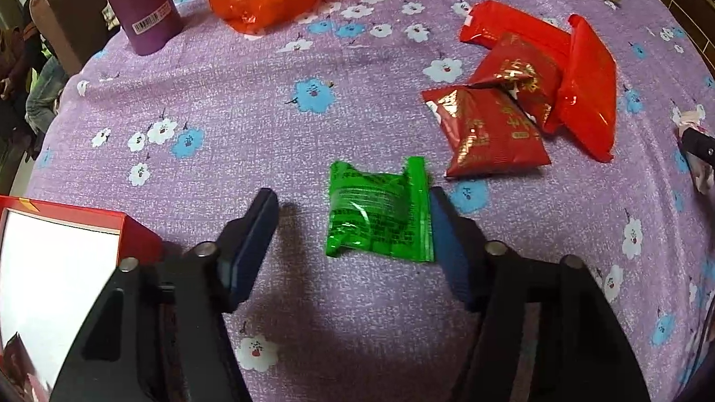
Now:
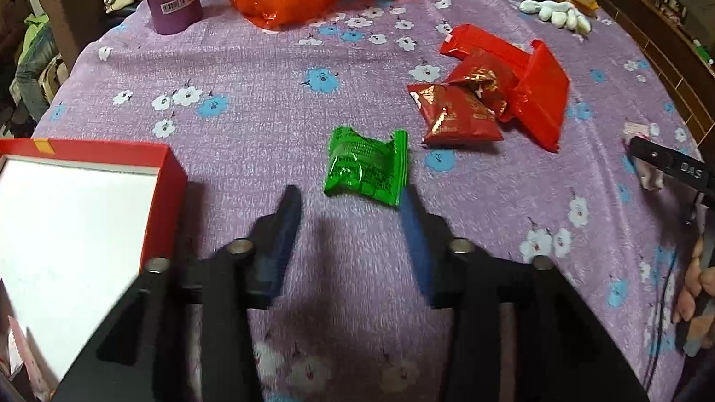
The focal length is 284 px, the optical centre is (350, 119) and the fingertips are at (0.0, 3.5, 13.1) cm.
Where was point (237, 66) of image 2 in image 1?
[212, 89]
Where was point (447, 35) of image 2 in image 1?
[466, 16]
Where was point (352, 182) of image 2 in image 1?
[360, 241]
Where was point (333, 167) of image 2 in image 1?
[331, 223]
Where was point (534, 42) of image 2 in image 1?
[572, 18]
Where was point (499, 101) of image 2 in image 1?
[541, 105]
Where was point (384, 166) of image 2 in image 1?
[399, 212]
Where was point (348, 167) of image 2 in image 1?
[352, 221]
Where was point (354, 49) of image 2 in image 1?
[351, 49]
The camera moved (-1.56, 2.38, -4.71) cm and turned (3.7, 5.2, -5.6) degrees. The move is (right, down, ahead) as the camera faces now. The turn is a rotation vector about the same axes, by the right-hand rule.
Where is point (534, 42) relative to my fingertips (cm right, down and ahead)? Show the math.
Same point in image 1: (572, 18)
Lens distortion: too large to triangulate
Estimated depth: about 22.7 cm
Right of the camera: about 18.0 cm
Down from the camera: about -7.5 cm
From the fingertips = (right, down, depth) - fingertips = (18.0, -7.5, 22.7) - (0.0, 3.5, 13.1) = (18.0, -11.0, 9.6) cm
Between the fingers? no
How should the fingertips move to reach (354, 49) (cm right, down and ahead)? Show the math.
Same point in image 1: (351, 49)
Lens distortion: small
With the camera's turn undone = (351, 49) rotated by (-3.7, -5.2, 5.6) degrees = (331, 67)
Shift in x = 331 - 354 = -23 px
Pixels from centre = 331 - 350 = -19 px
Depth = (focal length * move right - pixels from centre * move ahead) / shift = (284 * (-1.56) - (-19) * (-4.71)) / (-23) = (-443.04 - 89.49) / (-23) = -532.53 / (-23) = 23.2 cm
Right of the camera = (x - centre x) * depth / focal length = (354 - 350) * 23.2 / 284 = 0.3 cm
Down from the camera = (y - centre y) * depth / focal length = (49 - 119) * 23.2 / 284 = -5.7 cm
From the fingertips = (right, down, depth) - fingertips = (0.3, -5.7, 23.2) - (0.0, 3.5, 13.1) = (0.3, -9.2, 10.1) cm
Between the fingers? no
